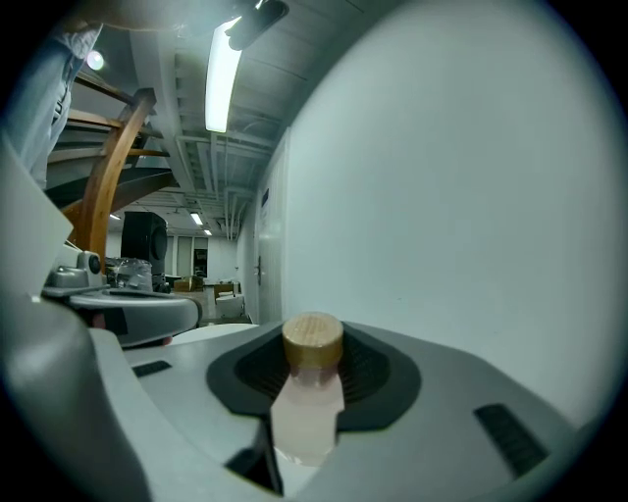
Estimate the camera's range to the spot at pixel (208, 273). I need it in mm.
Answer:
The distance from the camera to the spot at pixel (208, 273) is 2851 millimeters.
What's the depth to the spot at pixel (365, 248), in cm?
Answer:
Measured from the camera, the spot at pixel (365, 248) is 33.1 centimeters away.
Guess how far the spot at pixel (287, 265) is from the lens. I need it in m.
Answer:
The spot at pixel (287, 265) lies at roughly 0.732 meters from the camera.
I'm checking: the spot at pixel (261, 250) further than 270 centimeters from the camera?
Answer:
no
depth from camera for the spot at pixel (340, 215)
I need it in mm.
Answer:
From the viewpoint of this photo, the spot at pixel (340, 215) is 405 millimeters away.
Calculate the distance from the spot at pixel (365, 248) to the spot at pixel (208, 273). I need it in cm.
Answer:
The real-world distance between the spot at pixel (365, 248) and the spot at pixel (208, 273) is approximately 353.0 centimeters.
